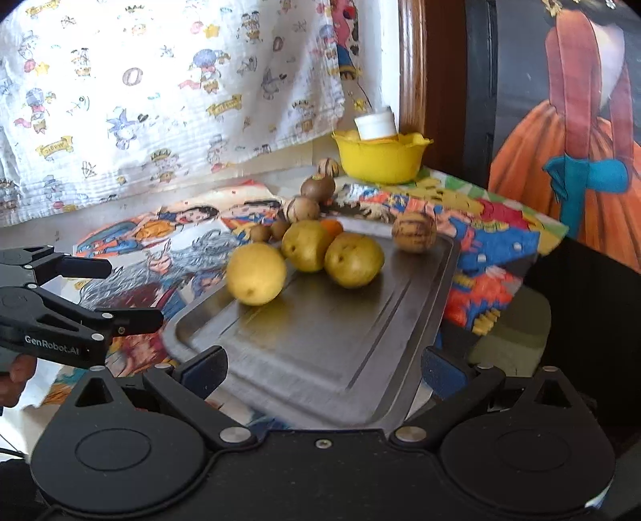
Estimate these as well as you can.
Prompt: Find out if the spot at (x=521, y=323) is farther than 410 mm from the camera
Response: Yes

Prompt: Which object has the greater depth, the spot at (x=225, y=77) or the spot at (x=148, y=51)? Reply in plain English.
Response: The spot at (x=225, y=77) is farther.

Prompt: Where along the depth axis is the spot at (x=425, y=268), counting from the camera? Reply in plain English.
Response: Roughly 315 mm.

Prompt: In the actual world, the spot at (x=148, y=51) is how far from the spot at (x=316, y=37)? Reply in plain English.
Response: Around 350 mm, point to point.

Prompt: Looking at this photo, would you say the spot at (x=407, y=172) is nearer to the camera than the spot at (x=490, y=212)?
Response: No

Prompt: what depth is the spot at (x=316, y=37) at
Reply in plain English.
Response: The camera is 486 mm from the spot at (x=316, y=37).

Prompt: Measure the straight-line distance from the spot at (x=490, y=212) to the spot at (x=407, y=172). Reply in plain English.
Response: Looks like 185 mm.

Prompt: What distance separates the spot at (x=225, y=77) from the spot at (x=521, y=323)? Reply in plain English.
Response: The distance is about 808 mm.

